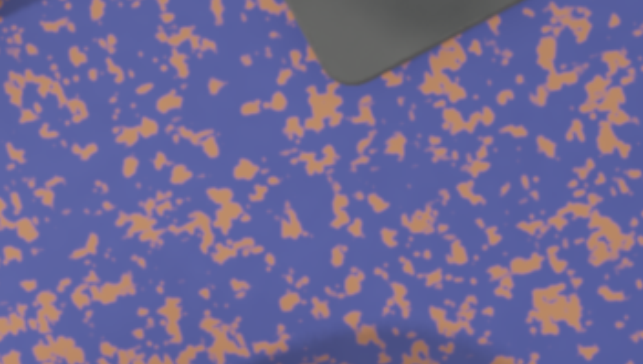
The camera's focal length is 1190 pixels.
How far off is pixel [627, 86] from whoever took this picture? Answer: approximately 375 millimeters
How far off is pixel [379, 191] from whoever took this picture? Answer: approximately 392 millimeters
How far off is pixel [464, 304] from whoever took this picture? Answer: approximately 399 millimeters
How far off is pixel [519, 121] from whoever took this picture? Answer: approximately 381 millimeters
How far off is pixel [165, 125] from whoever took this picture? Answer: approximately 393 millimeters
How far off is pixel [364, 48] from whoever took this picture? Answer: approximately 371 millimeters
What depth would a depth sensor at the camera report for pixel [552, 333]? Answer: approximately 399 millimeters
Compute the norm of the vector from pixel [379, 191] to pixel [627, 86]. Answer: approximately 86 millimeters
